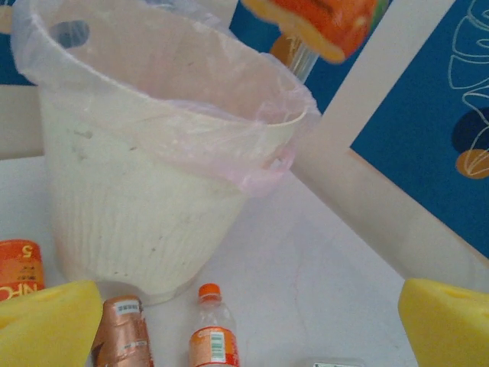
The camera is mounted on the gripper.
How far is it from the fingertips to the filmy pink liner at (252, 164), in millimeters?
approx. 157 mm
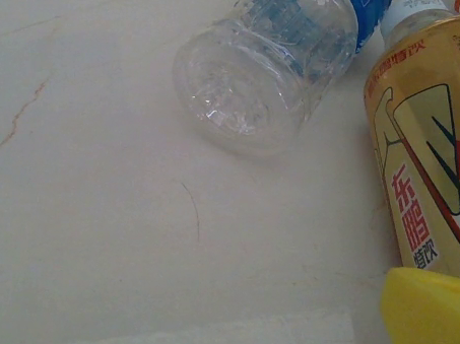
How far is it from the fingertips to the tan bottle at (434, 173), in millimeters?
approx. 90 mm
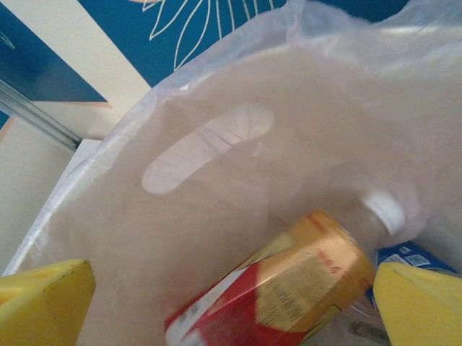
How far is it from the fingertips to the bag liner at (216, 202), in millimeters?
approx. 113 mm
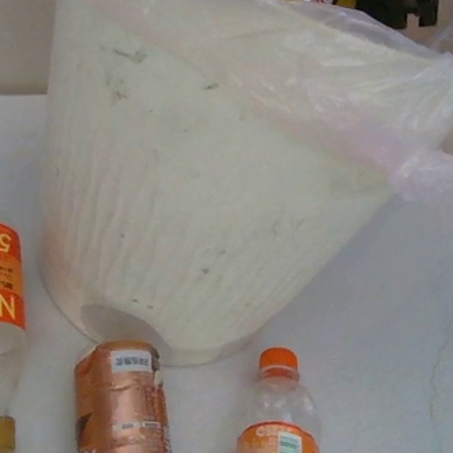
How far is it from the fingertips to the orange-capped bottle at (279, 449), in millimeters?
approx. 274 mm
